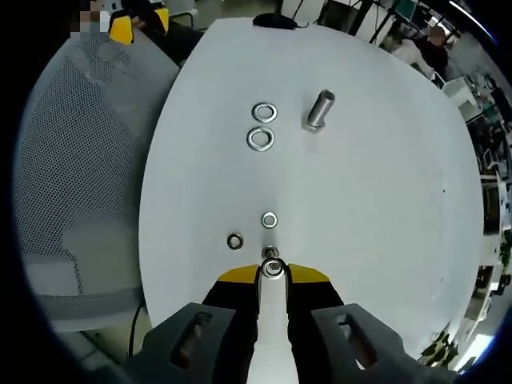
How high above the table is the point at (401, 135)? Measured up from the table, the point at (401, 135) is at 0 mm.
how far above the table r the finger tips To bring its tips level with the table, the hand must descend 69 mm.
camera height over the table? The lens's height over the table is 203 mm.
